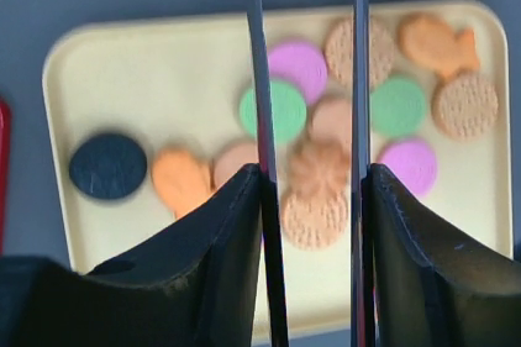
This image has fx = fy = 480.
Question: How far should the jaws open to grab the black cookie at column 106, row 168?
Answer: 4.6 centimeters.

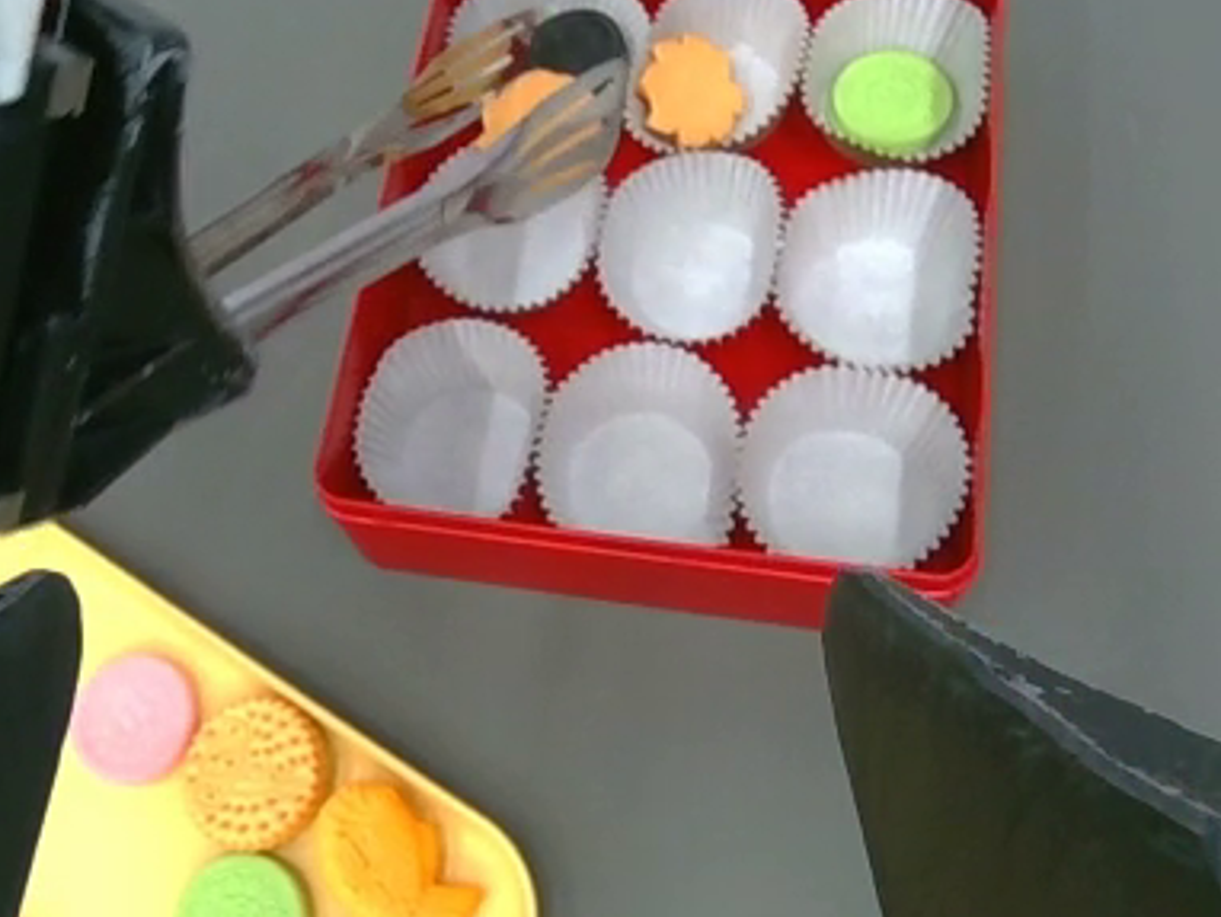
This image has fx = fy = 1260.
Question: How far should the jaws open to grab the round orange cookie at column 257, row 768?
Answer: 4.9 centimeters.

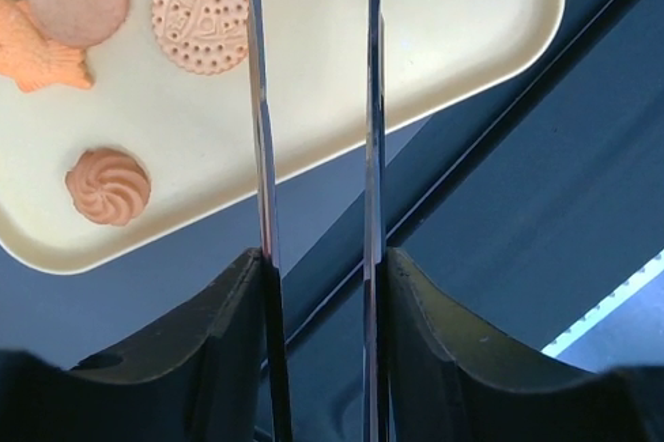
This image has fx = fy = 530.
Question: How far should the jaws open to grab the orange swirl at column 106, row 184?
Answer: 4.0 centimeters.

